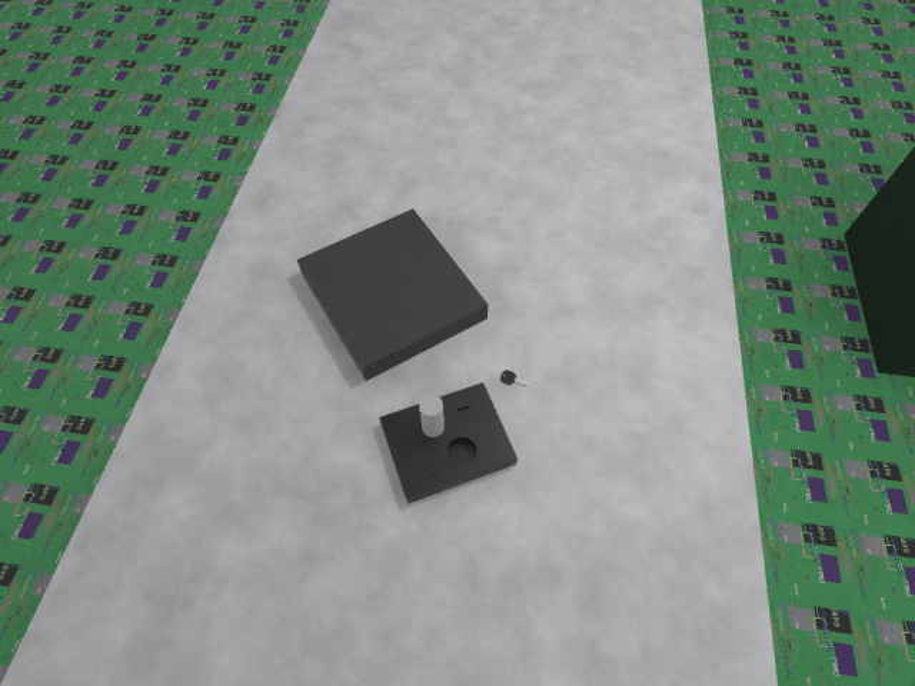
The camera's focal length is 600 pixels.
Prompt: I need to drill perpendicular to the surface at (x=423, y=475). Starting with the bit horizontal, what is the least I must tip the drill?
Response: 89°

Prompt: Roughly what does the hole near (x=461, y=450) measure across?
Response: 0.039 meters

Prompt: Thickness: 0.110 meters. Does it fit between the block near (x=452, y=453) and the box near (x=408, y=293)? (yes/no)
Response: no

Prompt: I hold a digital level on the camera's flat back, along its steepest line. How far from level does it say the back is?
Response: 32°

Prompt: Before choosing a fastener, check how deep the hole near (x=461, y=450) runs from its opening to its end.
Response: 0.017 meters

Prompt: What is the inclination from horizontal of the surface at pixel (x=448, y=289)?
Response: 0°

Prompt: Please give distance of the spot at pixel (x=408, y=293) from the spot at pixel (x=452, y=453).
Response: 0.253 meters

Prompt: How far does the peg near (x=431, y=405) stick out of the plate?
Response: 0.068 meters

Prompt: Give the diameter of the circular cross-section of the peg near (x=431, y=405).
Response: 0.030 meters

